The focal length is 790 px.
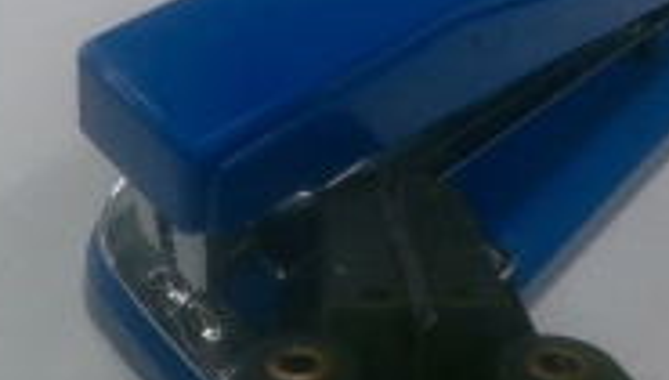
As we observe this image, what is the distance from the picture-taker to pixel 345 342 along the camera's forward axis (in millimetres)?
72

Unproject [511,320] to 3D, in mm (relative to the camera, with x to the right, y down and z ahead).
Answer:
(17, 12, 75)

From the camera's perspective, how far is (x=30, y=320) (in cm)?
12.7

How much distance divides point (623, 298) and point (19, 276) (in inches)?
4.03

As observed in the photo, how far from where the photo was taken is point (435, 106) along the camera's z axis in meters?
0.090

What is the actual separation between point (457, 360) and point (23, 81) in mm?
122

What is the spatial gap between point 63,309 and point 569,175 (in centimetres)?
8.8

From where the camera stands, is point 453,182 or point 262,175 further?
point 453,182

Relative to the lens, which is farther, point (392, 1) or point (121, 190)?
point (121, 190)

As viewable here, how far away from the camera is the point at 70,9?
6.91 inches

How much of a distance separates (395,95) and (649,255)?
0.256ft

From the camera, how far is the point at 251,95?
0.082 m

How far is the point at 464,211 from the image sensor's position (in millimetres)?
91

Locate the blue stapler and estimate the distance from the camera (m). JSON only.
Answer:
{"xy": [392, 52], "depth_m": 0.092}

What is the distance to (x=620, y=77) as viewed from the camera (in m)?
0.148

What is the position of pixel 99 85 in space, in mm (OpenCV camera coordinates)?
(-23, -10, 77)

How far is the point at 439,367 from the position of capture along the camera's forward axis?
74 millimetres
